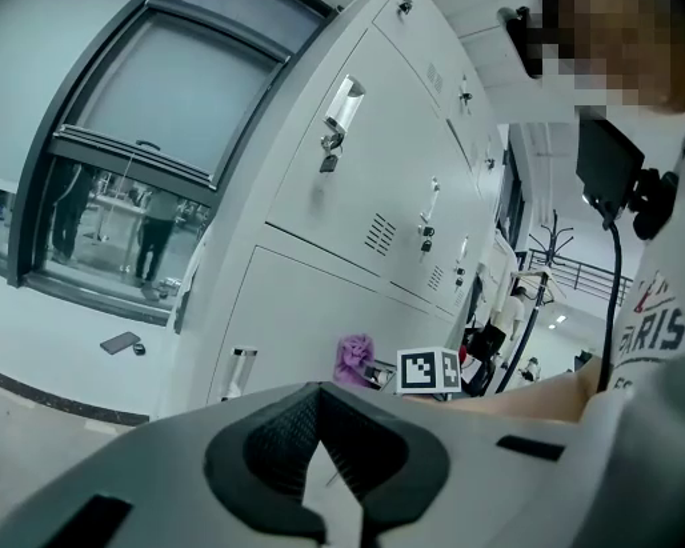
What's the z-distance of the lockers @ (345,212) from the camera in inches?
12.3 in
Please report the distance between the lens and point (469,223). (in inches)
26.3 in
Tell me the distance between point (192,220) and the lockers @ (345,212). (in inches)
34.0 in
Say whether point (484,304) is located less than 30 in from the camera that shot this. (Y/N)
N
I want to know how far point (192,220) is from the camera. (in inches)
30.9 in
